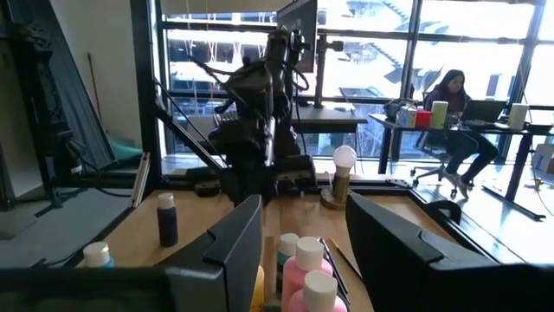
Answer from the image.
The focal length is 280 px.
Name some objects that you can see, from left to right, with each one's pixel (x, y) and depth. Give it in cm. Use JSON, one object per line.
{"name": "dark purple paint bottle", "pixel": [166, 211], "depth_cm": 51.4}
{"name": "pink paint bottle", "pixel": [308, 256], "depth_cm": 26.2}
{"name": "light bulb lamp", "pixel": [334, 196], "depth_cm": 73.2}
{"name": "cardboard box", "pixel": [406, 117], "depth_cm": 236.7}
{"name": "red box", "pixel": [423, 117], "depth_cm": 231.7}
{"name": "black laptop", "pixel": [487, 112], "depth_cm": 253.2}

